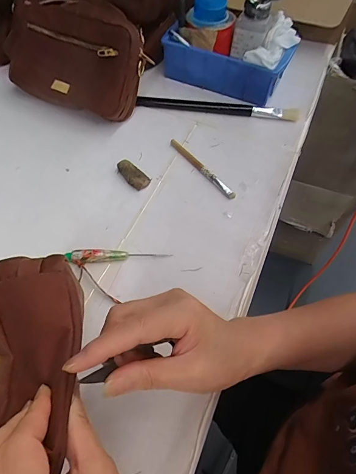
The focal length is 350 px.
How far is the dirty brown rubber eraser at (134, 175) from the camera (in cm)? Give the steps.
Edges: (117, 163), (146, 187)
Actual size: about 5.0 cm
Size in pixels = sqrt((146 - 117)^2 + (187 - 163)^2) = 38 px
Distance = focal length * actual size / size in pixels = 350 * 5.0 / 38 = 46.1 cm
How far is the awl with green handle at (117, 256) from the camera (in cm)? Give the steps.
Edges: (63, 255), (171, 255)
Actual size: about 12.1 cm
Size in pixels = 171 - 63 = 108 px
Distance = focal length * actual size / size in pixels = 350 * 12.1 / 108 = 39.2 cm
